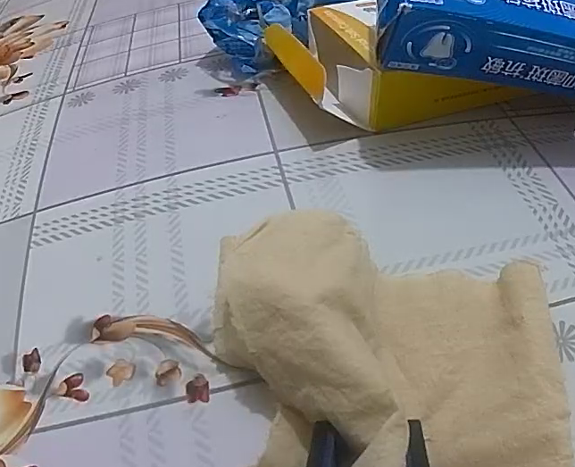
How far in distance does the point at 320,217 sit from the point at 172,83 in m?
0.154

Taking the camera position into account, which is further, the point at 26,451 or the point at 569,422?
the point at 26,451

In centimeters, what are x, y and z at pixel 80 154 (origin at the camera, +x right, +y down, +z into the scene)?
(-9.1, -3.6, 22.8)

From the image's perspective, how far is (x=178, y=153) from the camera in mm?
217

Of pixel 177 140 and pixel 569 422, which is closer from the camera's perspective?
pixel 569 422

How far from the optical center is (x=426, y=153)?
203mm

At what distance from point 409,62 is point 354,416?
0.126 metres

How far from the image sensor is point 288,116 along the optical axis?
0.746ft

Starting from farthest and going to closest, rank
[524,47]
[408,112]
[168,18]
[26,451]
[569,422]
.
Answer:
[168,18] > [408,112] > [524,47] > [26,451] > [569,422]

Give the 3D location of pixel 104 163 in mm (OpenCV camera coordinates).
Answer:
(-76, -30, 219)

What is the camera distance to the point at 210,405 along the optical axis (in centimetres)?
13.8

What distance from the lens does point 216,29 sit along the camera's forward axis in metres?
0.251

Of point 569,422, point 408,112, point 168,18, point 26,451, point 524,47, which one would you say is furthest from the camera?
point 168,18

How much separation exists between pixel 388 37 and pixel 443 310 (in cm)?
9.4

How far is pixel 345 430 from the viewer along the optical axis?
0.111m

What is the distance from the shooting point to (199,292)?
0.542 ft

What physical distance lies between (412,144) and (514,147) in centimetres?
4.1

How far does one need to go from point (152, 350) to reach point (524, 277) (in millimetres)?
108

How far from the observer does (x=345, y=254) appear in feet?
0.429

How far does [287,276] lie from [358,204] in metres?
0.071

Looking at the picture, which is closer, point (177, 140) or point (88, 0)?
point (177, 140)

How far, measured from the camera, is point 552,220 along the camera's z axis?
0.173 meters

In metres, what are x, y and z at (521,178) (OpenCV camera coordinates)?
(0.086, -0.022, 0.190)
